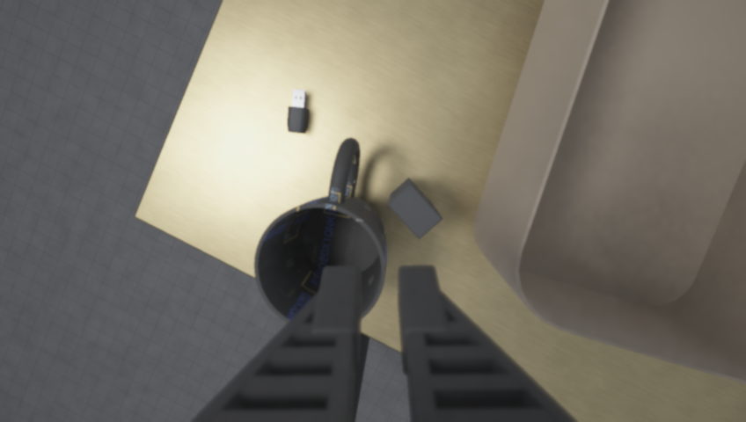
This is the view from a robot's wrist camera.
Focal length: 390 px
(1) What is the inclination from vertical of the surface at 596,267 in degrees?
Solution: about 90 deg
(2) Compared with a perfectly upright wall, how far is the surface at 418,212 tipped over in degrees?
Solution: about 90 deg
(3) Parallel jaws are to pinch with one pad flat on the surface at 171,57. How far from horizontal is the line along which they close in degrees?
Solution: about 90 deg
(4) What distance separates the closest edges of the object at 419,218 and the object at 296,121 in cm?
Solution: about 7.5 centimeters
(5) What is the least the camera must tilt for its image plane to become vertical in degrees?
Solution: about 81 deg
